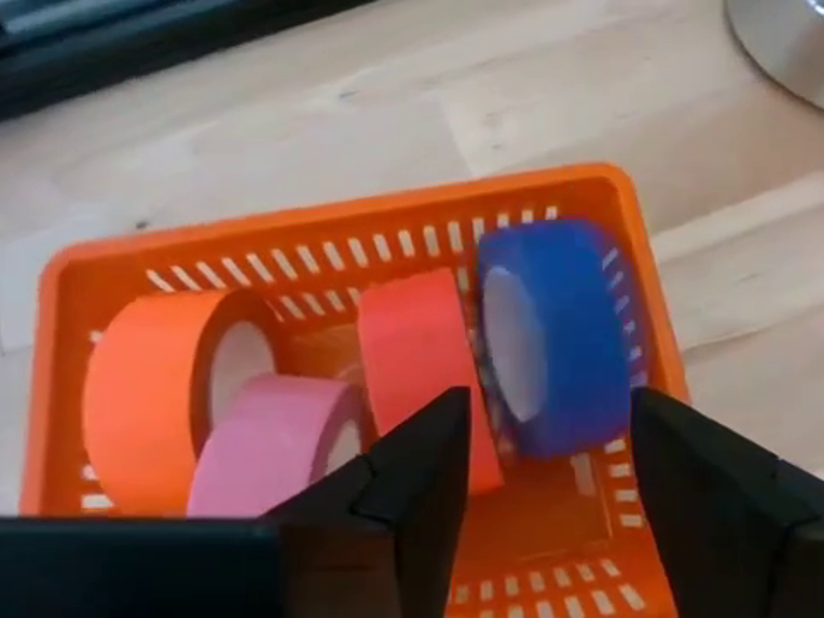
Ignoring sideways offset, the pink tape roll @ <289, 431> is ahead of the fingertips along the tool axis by 13 millimeters.
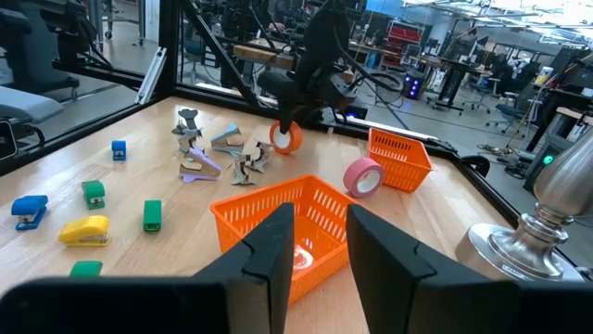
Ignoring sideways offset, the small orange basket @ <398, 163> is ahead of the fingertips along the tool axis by 390 millimeters.
